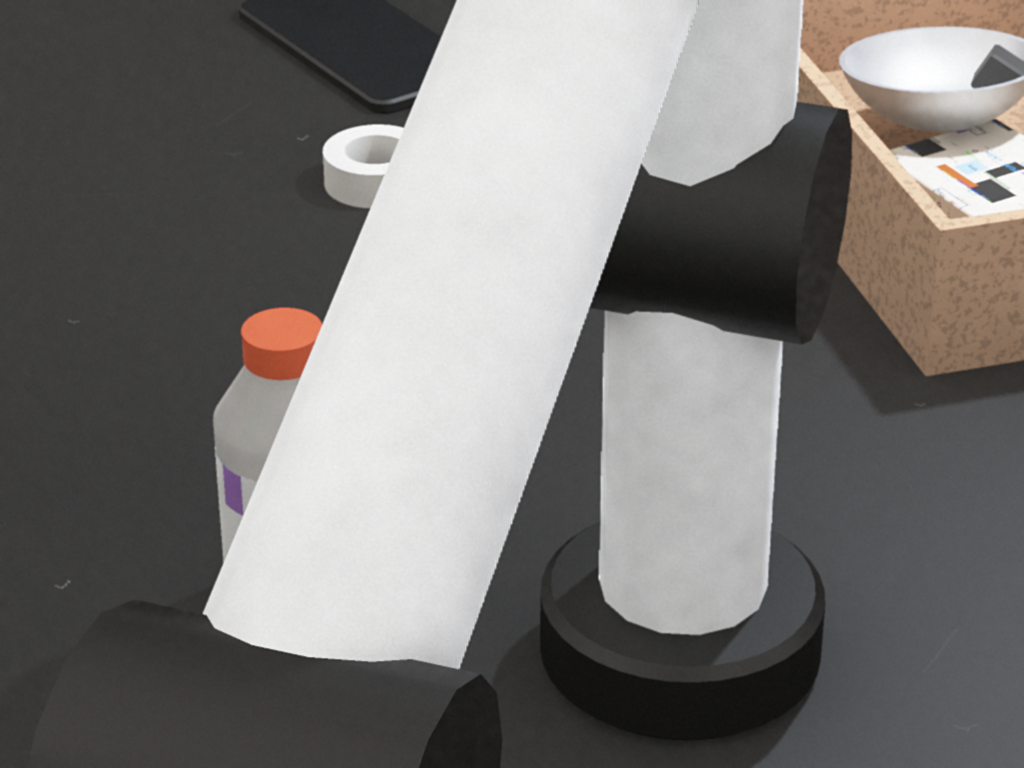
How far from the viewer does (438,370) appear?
64.7cm

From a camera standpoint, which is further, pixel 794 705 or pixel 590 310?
pixel 590 310

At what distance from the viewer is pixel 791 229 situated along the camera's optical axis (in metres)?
0.862

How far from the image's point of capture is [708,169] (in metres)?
0.869

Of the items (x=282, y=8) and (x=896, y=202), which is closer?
(x=896, y=202)

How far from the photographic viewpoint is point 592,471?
1.124m

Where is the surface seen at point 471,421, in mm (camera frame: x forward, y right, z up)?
(646, -10, -9)

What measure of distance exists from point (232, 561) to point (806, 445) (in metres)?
0.537

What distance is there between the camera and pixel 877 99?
1.304 metres

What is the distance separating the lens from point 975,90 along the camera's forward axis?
4.207 ft

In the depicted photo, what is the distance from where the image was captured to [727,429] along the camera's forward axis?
0.928m

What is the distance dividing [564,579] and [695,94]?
0.228 meters

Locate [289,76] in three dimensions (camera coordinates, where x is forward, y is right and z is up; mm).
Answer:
(1440, -121, 167)

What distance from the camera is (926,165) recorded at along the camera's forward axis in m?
1.290

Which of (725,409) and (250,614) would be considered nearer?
(250,614)

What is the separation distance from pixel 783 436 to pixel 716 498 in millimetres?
209

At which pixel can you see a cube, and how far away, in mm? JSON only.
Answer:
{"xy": [997, 68], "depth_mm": 1310}

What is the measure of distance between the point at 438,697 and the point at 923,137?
833mm
